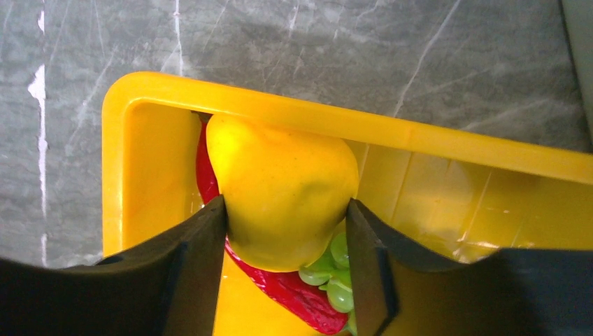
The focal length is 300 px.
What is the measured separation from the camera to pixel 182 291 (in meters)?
0.08

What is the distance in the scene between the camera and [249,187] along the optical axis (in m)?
0.12

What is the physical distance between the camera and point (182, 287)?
3.25 inches

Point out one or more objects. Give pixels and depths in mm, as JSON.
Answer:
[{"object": "yellow lemon", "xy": [283, 183], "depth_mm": 123}, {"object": "red chili pepper", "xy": [294, 295], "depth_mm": 180}]

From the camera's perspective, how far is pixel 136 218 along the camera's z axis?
142mm

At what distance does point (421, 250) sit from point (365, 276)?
0.082 feet

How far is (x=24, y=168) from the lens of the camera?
195 mm

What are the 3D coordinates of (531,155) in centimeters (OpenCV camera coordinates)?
(9.4, -0.4, 12.3)

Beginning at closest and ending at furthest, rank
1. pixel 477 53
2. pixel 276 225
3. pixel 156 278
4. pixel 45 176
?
pixel 156 278 < pixel 276 225 < pixel 477 53 < pixel 45 176

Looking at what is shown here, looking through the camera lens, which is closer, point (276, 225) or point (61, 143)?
point (276, 225)

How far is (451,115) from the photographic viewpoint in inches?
7.09

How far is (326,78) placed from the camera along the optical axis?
17.6 centimetres

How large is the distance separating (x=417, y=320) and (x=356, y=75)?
0.14 meters

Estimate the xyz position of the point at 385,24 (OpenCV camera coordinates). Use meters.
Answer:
(0.046, -0.078, 0.167)

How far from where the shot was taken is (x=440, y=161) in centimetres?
18.6

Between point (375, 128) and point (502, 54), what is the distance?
0.356 feet

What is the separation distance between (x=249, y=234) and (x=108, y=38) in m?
0.14

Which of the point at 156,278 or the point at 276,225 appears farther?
the point at 276,225
